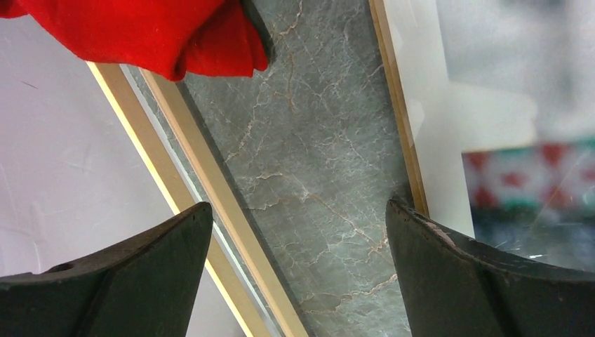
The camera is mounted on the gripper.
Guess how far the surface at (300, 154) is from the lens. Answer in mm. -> 171 millimetres
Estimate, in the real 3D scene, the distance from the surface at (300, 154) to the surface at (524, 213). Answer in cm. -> 10.5 centimetres
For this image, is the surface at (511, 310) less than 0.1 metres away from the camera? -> yes
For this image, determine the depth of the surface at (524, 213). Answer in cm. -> 11.1 centimetres
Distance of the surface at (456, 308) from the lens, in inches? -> 3.2 inches
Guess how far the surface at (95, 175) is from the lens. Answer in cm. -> 27.8 centimetres
